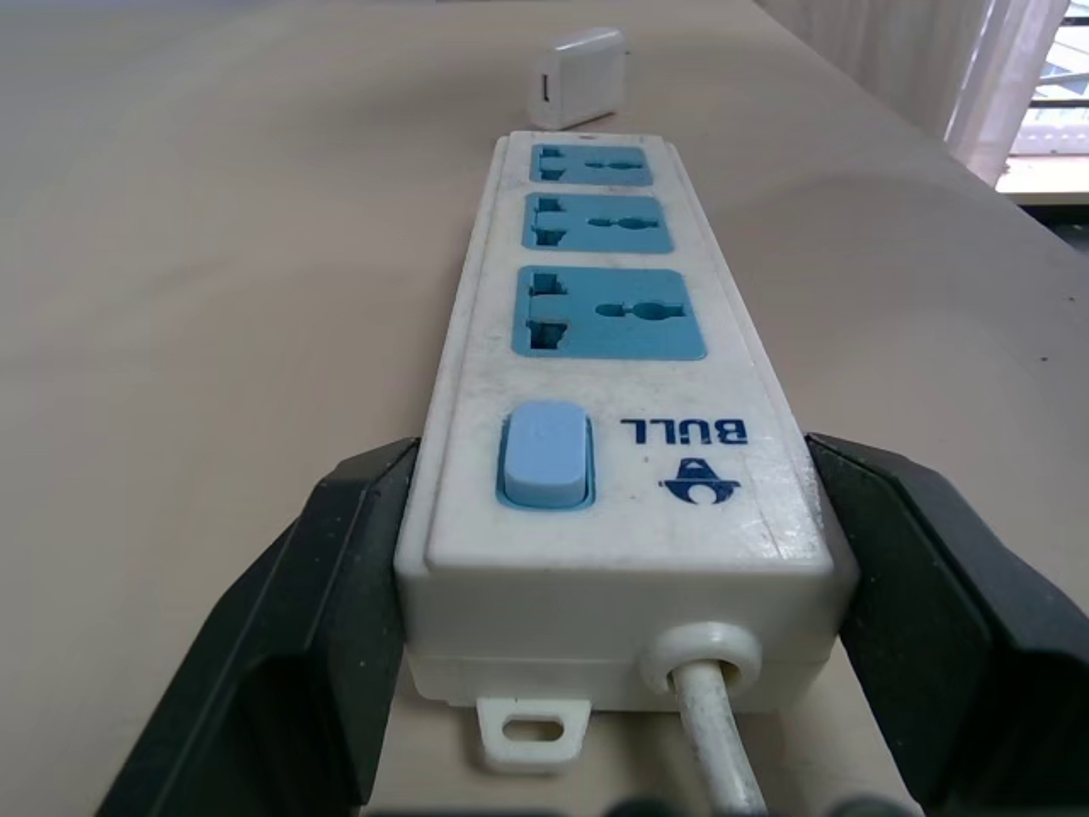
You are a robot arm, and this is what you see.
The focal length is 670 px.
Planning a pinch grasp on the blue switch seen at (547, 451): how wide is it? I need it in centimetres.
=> About 1.2 cm
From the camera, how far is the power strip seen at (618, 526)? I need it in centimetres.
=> About 8.3 cm
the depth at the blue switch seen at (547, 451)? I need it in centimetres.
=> About 8.8 cm
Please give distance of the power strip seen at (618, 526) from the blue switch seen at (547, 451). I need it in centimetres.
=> About 1.4 cm
